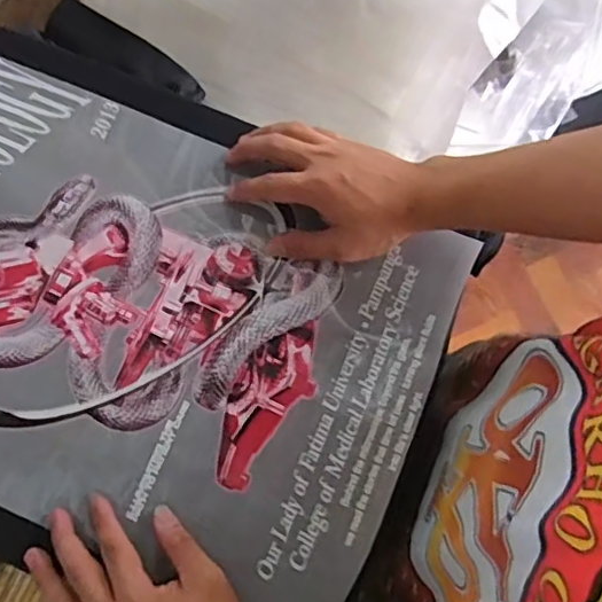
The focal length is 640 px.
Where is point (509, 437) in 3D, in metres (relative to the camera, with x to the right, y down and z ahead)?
(0.125, 0.082, 0.409)

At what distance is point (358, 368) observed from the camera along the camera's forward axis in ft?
1.669

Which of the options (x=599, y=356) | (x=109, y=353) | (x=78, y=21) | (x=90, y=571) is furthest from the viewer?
(x=78, y=21)

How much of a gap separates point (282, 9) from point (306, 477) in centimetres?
44.6

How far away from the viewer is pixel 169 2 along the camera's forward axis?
0.628 m

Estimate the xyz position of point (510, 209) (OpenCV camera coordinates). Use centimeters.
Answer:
(14.1, -6.4, 45.2)

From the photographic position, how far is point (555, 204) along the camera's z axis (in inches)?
17.33

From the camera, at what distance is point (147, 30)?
0.639 m

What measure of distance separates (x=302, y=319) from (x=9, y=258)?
242 mm

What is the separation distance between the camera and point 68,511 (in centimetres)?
46.7

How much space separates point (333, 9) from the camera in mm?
639

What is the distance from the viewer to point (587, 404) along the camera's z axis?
33.8cm

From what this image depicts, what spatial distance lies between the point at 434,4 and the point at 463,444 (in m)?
0.446

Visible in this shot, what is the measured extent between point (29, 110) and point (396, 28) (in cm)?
37.4

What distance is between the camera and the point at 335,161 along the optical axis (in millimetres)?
484

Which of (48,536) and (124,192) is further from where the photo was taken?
(124,192)

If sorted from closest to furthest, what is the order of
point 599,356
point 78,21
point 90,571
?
point 599,356 → point 90,571 → point 78,21

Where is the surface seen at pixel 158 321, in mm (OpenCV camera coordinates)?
(-114, 16, 501)

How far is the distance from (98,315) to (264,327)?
0.433 ft

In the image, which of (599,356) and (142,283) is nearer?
(599,356)

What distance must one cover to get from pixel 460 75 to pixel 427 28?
63 mm

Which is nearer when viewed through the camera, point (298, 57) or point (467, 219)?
point (467, 219)

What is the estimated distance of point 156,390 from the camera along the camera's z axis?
0.493m
